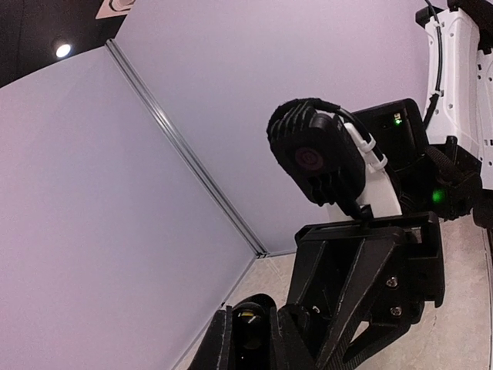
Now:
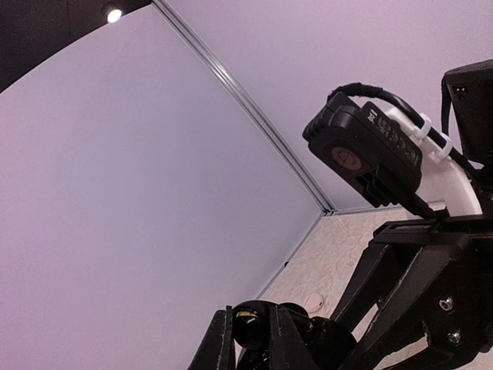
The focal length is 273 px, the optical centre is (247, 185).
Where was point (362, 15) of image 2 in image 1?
[296, 72]
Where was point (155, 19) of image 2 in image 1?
[106, 61]
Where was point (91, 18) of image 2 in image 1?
[41, 51]
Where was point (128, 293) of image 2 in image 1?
[69, 331]
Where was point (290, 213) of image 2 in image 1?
[224, 256]
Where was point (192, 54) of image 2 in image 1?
[137, 99]
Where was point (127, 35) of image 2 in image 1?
[78, 74]
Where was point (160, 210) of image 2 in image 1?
[100, 249]
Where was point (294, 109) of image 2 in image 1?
[229, 157]
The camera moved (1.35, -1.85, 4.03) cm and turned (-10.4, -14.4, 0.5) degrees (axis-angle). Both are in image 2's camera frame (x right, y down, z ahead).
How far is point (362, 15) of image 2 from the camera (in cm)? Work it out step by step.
Same point in image 1: (296, 72)
Lens distortion: too large to triangulate
Depth ≈ 43.7 cm
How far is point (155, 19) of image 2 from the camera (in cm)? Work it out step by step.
Same point in image 1: (106, 61)
Lens distortion: too large to triangulate
Depth ≈ 75.4 cm
